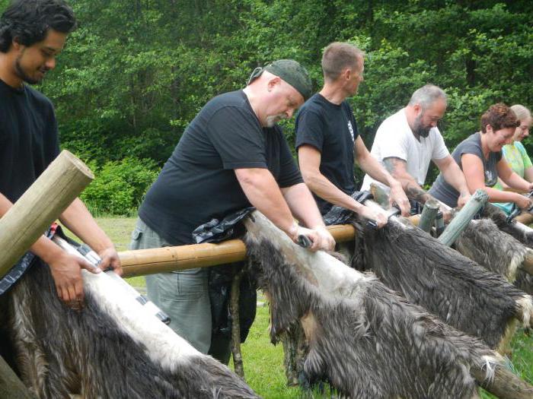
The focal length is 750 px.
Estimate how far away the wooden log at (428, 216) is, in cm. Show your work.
Opposite edges: (434, 199), (424, 231)
True size ≈ 19.8 cm
Size in the image = √((434 − 424)² + (231 − 199)²) = 34 px
Depth = focal length × true size ÷ size in the image = 750 × 19.8 ÷ 34 = 436.8 cm
